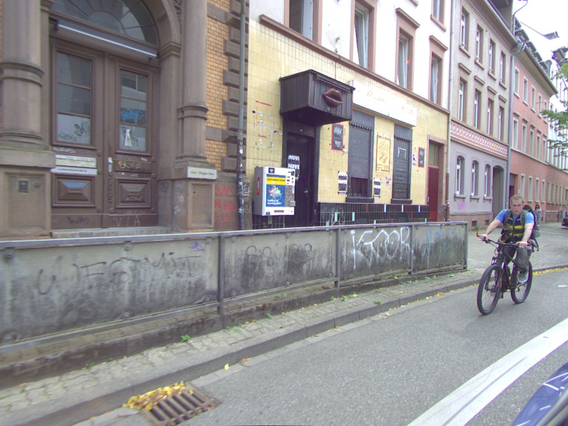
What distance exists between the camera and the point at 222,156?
285 inches

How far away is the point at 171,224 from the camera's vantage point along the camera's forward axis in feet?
21.2

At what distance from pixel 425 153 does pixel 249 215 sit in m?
9.27

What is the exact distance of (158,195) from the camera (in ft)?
22.4

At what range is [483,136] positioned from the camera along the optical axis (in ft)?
62.1

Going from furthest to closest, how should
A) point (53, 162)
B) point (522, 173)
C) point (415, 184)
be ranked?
point (522, 173) > point (415, 184) > point (53, 162)

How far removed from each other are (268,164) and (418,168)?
8246mm

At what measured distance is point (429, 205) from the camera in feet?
46.4

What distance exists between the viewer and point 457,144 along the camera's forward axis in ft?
53.8

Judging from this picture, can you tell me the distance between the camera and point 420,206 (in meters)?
13.7

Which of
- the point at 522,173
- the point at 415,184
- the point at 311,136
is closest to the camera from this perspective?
the point at 311,136

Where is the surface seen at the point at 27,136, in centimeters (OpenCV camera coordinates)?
(-334, -95, 446)

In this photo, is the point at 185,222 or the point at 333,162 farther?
the point at 333,162

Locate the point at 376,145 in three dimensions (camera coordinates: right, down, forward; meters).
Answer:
(2.98, -2.10, 11.45)

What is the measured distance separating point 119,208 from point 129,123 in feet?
5.04

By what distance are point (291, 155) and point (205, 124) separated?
2911mm

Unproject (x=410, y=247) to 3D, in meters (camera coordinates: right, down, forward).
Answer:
(2.33, 0.61, 6.59)

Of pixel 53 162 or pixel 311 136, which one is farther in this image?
pixel 311 136

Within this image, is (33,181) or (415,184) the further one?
(415,184)

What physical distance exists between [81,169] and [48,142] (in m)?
0.88

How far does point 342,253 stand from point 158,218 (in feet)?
12.0

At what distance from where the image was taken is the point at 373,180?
11.4 m

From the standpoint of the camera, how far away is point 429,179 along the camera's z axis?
14.2 meters
